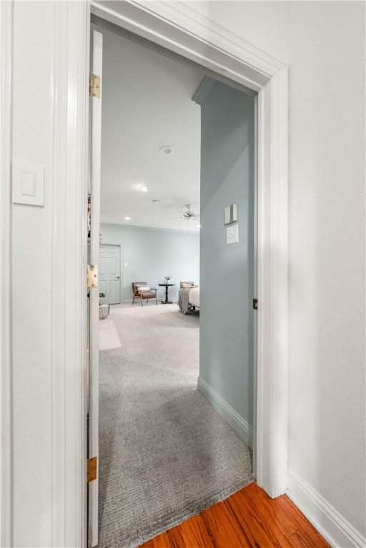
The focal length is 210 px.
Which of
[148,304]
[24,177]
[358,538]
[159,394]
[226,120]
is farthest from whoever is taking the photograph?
[148,304]

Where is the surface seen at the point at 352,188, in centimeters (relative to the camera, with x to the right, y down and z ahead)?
(65, -33, 83)

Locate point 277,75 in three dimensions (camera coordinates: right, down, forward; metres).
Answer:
(0.46, -0.97, 1.05)

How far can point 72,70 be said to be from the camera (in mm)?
682

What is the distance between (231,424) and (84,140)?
1844mm

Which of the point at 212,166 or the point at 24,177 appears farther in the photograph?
the point at 212,166

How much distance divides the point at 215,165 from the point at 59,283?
154cm

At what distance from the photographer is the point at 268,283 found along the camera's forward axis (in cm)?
107

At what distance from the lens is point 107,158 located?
319cm

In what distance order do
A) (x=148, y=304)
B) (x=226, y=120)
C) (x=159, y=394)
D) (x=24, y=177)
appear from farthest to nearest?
(x=148, y=304) > (x=159, y=394) > (x=226, y=120) > (x=24, y=177)

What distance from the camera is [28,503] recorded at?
64 cm

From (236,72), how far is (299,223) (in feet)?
2.60

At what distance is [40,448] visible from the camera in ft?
2.14

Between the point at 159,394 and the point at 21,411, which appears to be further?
the point at 159,394

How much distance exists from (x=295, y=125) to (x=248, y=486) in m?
1.84

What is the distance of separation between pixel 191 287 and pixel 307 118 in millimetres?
5363

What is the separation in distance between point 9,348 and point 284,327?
110 centimetres

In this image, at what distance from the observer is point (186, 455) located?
4.17 feet

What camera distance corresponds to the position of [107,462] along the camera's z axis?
1217 mm

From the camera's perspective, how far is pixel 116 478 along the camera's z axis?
44.1 inches

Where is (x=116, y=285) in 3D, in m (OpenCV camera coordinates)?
(-2.39, 0.42, 7.67)

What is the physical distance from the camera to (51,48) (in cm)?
66

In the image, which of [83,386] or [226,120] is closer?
[83,386]
